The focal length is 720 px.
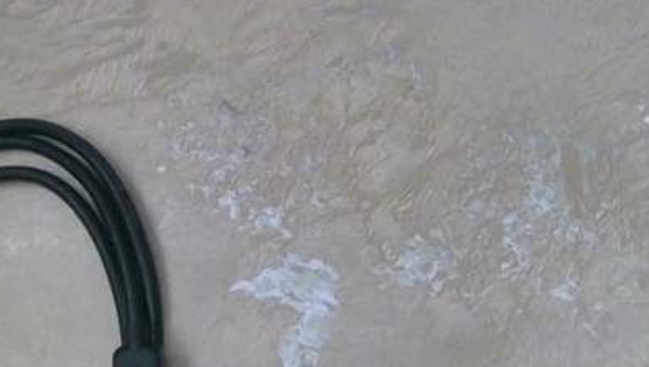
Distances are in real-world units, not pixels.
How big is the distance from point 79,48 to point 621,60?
18.3 centimetres

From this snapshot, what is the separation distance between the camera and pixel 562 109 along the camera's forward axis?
0.224 meters

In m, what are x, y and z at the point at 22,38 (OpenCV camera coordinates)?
(-0.114, -0.055, 0.265)

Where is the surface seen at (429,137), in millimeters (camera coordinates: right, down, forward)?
(32, -14, 228)

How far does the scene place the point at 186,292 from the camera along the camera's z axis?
226 millimetres

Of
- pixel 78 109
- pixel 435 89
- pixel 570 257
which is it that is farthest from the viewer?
pixel 78 109

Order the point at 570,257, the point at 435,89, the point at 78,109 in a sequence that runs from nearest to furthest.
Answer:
the point at 570,257
the point at 435,89
the point at 78,109

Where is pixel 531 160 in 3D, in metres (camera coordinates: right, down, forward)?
(0.061, -0.007, 0.221)

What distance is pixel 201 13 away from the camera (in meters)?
0.255

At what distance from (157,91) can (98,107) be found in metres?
0.023

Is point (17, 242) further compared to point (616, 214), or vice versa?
point (17, 242)

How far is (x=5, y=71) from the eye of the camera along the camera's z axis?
262 mm

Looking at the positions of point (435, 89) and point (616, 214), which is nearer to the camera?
point (616, 214)

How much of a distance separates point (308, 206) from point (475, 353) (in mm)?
67

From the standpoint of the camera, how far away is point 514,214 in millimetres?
217

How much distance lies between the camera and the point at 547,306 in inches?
8.17

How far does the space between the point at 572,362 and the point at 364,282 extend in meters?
0.063

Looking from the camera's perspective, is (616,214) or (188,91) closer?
(616,214)

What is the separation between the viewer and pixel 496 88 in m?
0.229

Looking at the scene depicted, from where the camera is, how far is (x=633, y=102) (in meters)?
0.221

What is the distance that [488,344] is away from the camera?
0.680ft

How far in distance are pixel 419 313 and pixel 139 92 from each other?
0.123m

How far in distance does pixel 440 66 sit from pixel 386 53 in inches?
0.71
